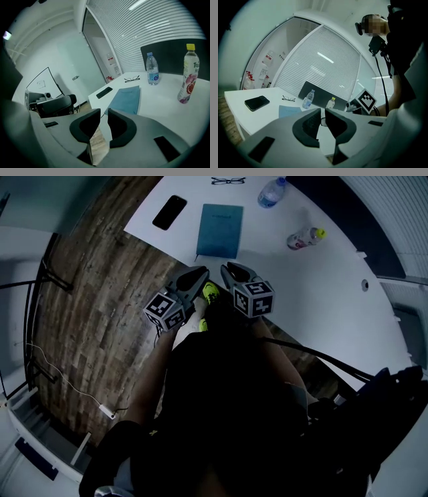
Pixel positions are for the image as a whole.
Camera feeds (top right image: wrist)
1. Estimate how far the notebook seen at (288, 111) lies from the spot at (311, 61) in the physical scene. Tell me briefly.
The Euclidean distance from the spot at (311, 61) to the notebook seen at (288, 111) measures 0.668 metres.
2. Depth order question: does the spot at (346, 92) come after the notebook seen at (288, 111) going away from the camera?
yes
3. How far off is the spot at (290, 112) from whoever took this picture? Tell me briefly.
The spot at (290, 112) sits 0.253 metres from the camera.
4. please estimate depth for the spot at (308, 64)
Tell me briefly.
From where the picture was taken, the spot at (308, 64) is about 0.684 metres away.
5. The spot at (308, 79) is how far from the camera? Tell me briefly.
From the viewpoint of this photo, the spot at (308, 79) is 0.673 metres away.
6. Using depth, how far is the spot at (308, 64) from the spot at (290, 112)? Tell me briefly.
The spot at (308, 64) and the spot at (290, 112) sit about 0.621 metres from each other.
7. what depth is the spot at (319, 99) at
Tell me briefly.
In camera coordinates, the spot at (319, 99) has a depth of 0.648 metres.
